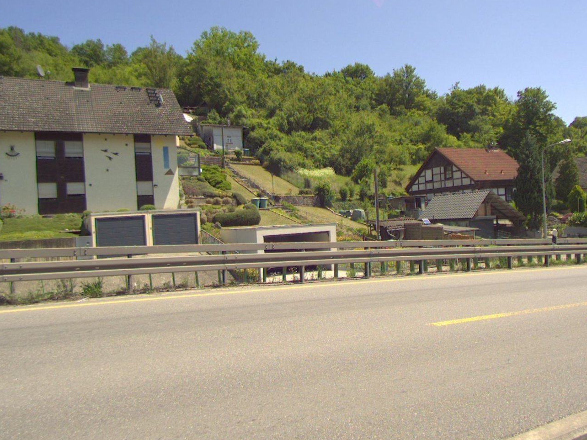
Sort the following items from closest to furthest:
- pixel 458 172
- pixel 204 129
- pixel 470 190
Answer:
pixel 470 190
pixel 458 172
pixel 204 129

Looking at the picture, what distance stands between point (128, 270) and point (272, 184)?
40.1 metres

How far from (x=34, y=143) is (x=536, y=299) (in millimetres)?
31638

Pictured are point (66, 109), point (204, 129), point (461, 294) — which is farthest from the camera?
point (204, 129)

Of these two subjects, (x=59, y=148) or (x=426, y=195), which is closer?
(x=59, y=148)

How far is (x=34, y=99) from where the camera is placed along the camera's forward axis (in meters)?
32.0

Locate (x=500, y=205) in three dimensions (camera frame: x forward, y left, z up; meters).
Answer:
(40.48, -18.46, 1.24)

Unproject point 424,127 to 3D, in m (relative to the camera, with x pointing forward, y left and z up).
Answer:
(77.67, -22.63, 15.30)

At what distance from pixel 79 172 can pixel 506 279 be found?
2911 centimetres

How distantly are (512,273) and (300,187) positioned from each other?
34959 millimetres

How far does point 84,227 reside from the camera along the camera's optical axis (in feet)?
84.1

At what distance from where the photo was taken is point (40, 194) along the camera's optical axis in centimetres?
3027

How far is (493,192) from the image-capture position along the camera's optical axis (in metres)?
38.8

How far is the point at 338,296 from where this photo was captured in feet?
26.9

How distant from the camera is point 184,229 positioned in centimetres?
2659

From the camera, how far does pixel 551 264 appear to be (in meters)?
14.6

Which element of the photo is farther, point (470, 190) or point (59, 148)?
point (470, 190)

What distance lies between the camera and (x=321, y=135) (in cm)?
6171

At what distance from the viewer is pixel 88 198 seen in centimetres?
3168

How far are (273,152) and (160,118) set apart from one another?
23080mm

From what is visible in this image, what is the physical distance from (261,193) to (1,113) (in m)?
22.3

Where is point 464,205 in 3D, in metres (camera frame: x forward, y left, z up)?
(37.97, -14.33, 1.13)

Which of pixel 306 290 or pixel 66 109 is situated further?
pixel 66 109
